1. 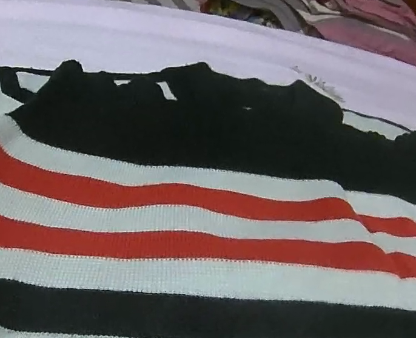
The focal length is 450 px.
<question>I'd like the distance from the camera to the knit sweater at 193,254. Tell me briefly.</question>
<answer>19.1 centimetres from the camera.</answer>
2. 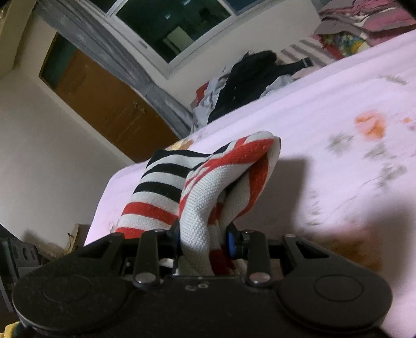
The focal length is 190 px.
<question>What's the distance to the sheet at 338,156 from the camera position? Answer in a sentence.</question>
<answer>It's roughly 21.1 centimetres from the lens.</answer>
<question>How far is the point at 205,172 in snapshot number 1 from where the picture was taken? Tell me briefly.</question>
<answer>Maybe 24.3 centimetres.</answer>
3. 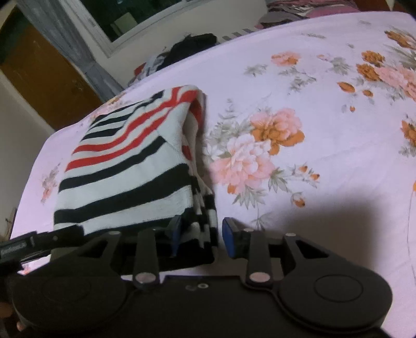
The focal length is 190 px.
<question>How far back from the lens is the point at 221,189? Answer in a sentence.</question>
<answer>Its depth is about 17.9 centimetres.</answer>
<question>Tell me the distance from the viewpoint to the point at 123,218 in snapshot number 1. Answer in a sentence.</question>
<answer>It's roughly 19.7 centimetres from the lens.</answer>
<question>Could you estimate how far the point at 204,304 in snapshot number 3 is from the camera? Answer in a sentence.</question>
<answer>The point at 204,304 in snapshot number 3 sits about 4.6 centimetres away.</answer>
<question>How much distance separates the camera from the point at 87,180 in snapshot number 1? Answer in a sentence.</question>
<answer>It's about 21.2 centimetres away.</answer>
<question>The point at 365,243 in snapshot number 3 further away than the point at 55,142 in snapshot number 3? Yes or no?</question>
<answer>no</answer>
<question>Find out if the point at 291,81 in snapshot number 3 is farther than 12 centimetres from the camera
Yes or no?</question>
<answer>yes</answer>
